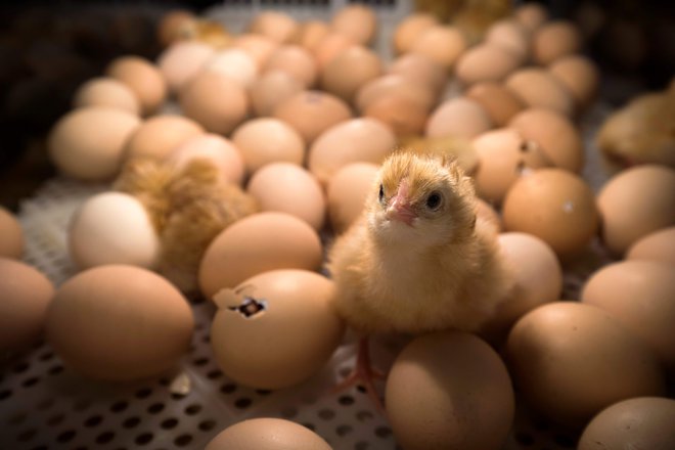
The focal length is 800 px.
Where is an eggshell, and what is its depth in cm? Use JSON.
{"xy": [579, 361], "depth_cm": 27.8}
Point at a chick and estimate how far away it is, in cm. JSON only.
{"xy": [417, 256], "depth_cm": 26.9}
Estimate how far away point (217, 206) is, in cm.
35.3
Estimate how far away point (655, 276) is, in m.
0.301
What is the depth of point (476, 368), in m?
0.270
